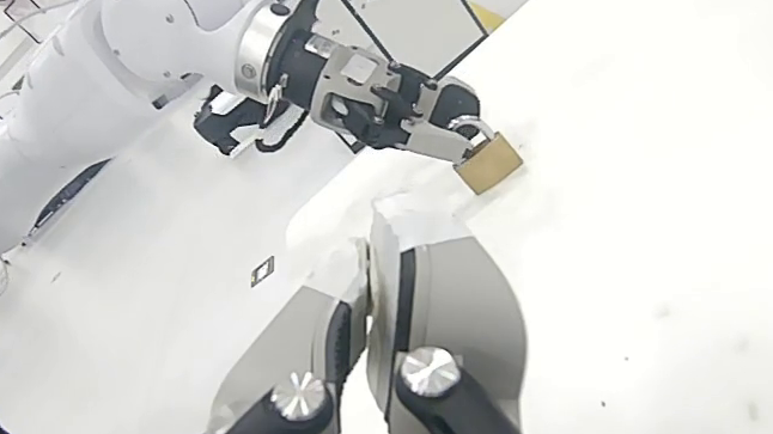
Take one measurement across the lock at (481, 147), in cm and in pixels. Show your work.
Physical size ~ 4.3 cm
Opposite edges: (457, 172), (497, 132)
Size in pixels = sqrt((497 - 457)**2 + (172 - 132)**2) = 57 px
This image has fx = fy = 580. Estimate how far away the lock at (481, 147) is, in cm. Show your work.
Distance from the camera = focal length * physical size / size in pixels = 580 * 4.3 / 57 = 43.8 cm
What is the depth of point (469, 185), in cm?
45.3
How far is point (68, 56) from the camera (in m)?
0.473
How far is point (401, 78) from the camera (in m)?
0.446
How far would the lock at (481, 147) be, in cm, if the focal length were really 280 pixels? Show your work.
Distance from the camera = focal length * physical size / size in pixels = 280 * 4.3 / 57 = 21.1 cm
